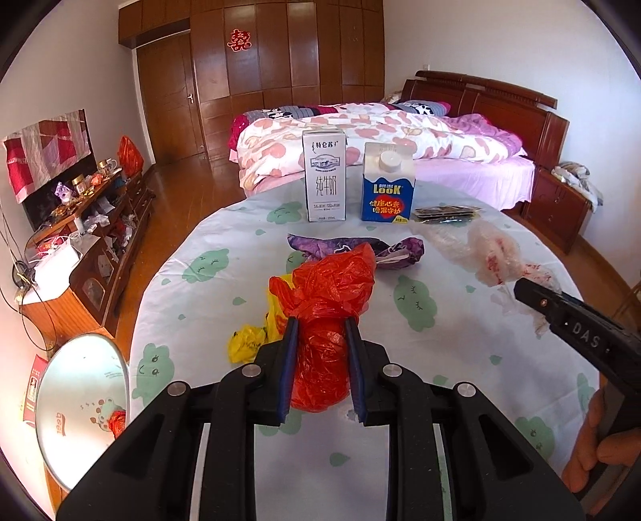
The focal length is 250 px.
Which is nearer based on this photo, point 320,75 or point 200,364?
point 200,364

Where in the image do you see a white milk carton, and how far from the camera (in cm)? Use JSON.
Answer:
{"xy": [324, 176], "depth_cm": 31.4}

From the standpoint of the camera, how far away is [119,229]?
1.18m

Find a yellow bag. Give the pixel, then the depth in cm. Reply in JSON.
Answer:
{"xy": [248, 338], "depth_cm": 18.8}

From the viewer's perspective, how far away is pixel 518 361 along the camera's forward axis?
6.54 inches

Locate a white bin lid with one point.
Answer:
(80, 400)

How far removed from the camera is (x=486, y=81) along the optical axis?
4.738ft

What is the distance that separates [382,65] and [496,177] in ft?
9.82

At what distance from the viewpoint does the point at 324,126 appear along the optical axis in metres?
1.07

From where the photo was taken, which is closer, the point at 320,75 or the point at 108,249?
the point at 108,249

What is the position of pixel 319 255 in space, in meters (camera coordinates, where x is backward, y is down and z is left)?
(-0.250, -0.008, 0.001)

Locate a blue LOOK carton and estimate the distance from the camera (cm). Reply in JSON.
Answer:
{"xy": [388, 184], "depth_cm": 31.7}

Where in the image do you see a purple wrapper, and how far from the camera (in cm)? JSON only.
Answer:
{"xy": [319, 247], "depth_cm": 25.3}

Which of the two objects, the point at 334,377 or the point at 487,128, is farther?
the point at 487,128

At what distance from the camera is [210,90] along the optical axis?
91.92 inches

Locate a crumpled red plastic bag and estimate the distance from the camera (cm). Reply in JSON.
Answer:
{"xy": [328, 296], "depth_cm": 12.3}

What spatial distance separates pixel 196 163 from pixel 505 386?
361.1 centimetres

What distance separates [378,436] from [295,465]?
0.06 metres

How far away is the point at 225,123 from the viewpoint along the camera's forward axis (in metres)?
2.71

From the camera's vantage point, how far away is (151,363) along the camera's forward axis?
0.587 ft

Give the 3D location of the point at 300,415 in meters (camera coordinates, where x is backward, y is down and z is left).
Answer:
(-0.159, 0.113, 0.015)

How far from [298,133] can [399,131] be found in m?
0.48

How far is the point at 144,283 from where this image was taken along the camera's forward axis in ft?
3.69
